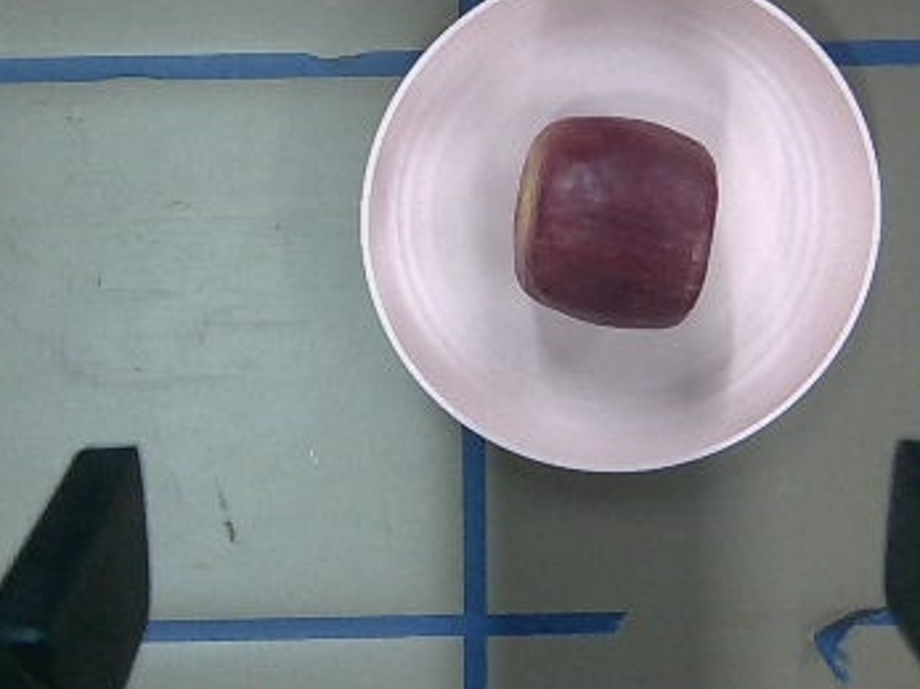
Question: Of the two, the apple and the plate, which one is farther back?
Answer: My answer is the plate.

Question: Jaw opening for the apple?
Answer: 2.6 in or so.

